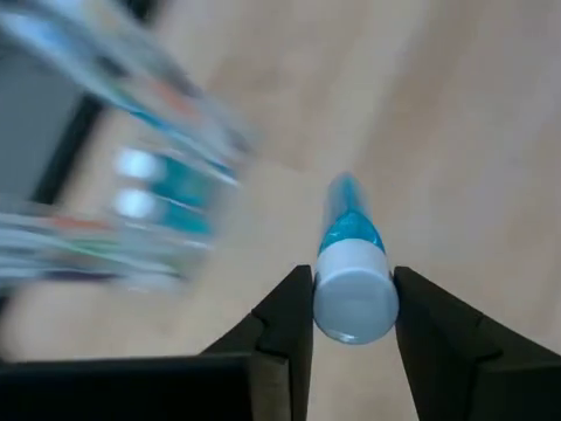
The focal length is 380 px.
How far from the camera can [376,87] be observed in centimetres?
33.8

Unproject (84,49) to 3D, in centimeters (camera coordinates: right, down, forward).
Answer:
(-13.3, -11.0, 27.4)

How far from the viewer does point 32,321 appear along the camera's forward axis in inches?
16.89

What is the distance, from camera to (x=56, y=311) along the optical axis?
0.420m

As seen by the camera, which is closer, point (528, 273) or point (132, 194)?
point (528, 273)

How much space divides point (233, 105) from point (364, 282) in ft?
1.086

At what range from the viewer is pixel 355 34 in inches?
13.98

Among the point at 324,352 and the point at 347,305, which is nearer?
the point at 347,305

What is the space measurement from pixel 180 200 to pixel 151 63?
0.120 m

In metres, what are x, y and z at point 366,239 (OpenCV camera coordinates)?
(0.025, 0.008, 0.106)

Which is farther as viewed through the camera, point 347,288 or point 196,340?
point 196,340

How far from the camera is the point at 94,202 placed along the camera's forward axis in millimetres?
430

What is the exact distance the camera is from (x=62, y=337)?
0.411m

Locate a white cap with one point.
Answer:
[351,275]

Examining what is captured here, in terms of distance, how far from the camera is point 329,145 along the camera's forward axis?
345 millimetres

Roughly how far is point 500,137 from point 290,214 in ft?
0.622

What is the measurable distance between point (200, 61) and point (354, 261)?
378mm

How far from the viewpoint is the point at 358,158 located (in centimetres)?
33.3
